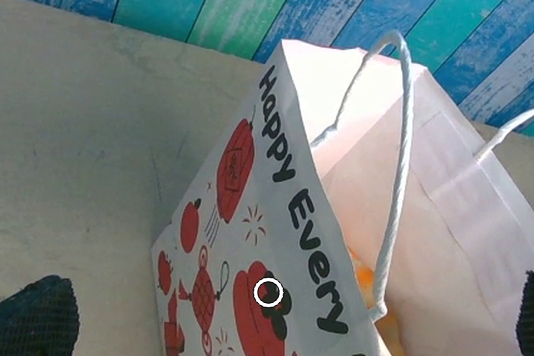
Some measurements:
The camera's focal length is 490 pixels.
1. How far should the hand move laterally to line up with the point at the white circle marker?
Around 0.5 inches left.
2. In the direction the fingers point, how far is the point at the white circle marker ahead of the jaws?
Looks like 4.2 inches.
